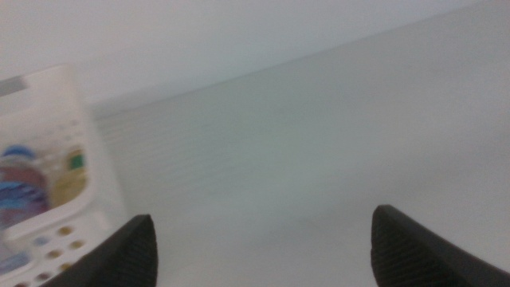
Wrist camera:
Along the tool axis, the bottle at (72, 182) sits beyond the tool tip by 0.280 metres.
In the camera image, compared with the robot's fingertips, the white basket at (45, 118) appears higher.
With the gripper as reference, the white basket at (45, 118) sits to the left.
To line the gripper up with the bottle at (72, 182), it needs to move 0.218 metres left.
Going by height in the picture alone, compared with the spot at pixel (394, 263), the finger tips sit higher.
